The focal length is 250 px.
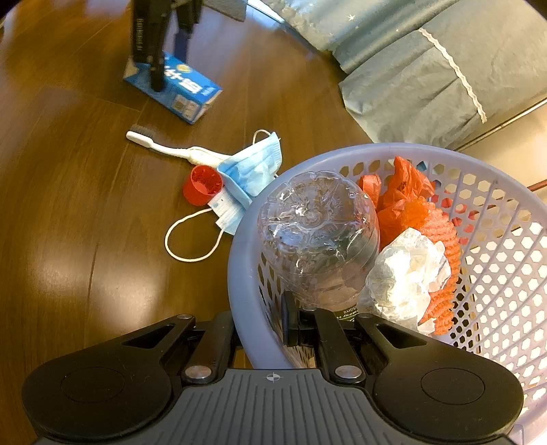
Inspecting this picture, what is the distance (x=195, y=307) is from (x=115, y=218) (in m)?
0.12

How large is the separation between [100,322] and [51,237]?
0.09 metres

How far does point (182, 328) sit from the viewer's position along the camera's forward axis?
0.255 feet

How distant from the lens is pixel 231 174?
277 mm

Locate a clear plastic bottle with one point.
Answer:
(318,233)

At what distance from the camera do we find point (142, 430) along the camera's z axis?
0.123 ft

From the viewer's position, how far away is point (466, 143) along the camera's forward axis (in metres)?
0.53

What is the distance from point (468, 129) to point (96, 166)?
844 mm

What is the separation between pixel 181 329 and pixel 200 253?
0.622 feet

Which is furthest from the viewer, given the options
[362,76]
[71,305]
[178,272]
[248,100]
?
[362,76]

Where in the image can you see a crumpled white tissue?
(407, 274)

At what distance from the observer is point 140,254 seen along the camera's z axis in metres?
0.23

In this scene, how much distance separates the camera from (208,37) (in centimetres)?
35.3

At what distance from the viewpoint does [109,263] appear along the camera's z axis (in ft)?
0.67

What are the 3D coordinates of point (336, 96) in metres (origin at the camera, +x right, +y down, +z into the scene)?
(0.184, -0.374, 0.561)

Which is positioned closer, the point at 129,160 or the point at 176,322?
the point at 176,322

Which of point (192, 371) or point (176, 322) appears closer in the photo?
point (192, 371)

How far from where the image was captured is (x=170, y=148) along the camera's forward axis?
0.873 feet

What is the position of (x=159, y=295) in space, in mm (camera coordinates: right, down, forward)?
(-97, 48, 223)

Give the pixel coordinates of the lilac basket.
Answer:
[239,260]
